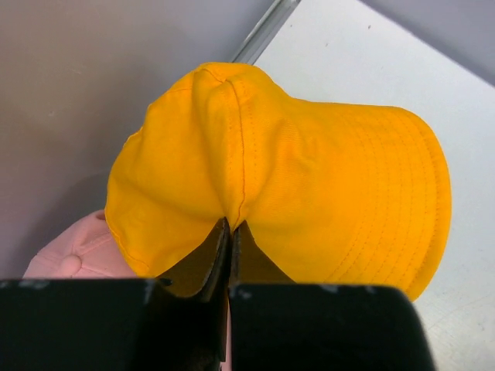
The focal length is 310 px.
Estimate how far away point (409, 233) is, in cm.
17.5
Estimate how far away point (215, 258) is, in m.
0.093
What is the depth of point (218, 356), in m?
0.074
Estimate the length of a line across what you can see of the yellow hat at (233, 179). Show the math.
True size: about 20.9 cm
Opposite edges: (109, 176), (450, 185)
Apparent size = sqrt((450 - 109)^2 + (185 - 176)^2) = 341 px
